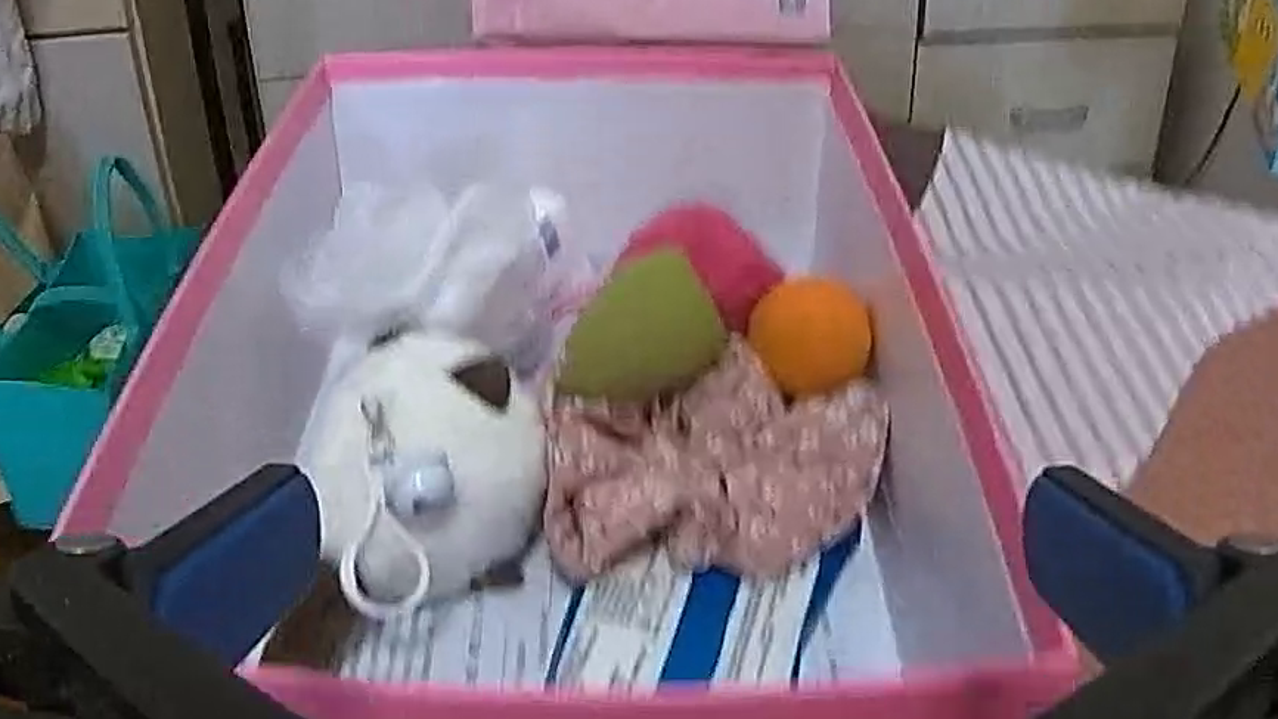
- When the striped cloth at pixel (1122, 269) is dragged toward the photo's centre, which side of it trails, left or right?
- right
- If the wrist rolled 180 degrees so the camera is upside down, would the green sponge show up to the right or left of the white plush toy?
- left
- Which horizontal direction in the image must a gripper holding the white plush toy go to deliver it to the green sponge, left or right?
- right
